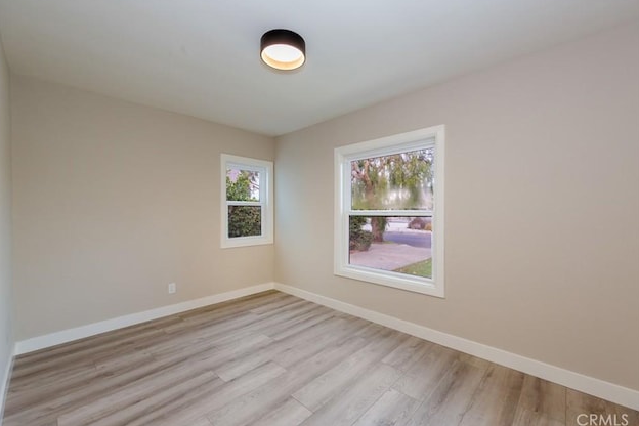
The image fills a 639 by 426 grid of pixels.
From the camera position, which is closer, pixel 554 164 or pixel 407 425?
pixel 407 425

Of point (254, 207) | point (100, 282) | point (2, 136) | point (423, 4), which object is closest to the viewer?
point (423, 4)

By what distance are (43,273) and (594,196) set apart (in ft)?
15.0

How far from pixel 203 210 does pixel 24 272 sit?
1.74m

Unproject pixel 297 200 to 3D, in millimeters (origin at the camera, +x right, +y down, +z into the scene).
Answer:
(-332, -191, 4100)

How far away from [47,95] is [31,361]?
2.38 metres

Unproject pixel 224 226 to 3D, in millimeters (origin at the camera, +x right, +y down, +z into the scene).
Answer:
(-1344, 195, 3888)

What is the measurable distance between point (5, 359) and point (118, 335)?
88 centimetres

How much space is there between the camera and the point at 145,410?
69.5 inches

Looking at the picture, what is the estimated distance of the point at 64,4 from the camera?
165cm

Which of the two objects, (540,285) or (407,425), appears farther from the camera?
(540,285)

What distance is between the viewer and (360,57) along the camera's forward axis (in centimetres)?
223

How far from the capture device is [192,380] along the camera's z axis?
6.82ft

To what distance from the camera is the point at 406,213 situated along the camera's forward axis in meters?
3.03

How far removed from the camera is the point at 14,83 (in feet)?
7.91

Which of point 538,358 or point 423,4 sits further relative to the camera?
point 538,358

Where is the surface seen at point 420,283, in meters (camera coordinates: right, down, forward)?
(1.03, 0.72, 2.85)

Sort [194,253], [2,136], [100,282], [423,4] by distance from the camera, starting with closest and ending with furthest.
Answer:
1. [423,4]
2. [2,136]
3. [100,282]
4. [194,253]

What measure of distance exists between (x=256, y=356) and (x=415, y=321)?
1.60 meters

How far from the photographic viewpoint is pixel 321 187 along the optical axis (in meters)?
3.76

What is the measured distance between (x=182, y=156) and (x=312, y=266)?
2.24 m

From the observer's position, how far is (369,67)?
7.75 feet

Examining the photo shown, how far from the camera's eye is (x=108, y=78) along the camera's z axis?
2.52 metres
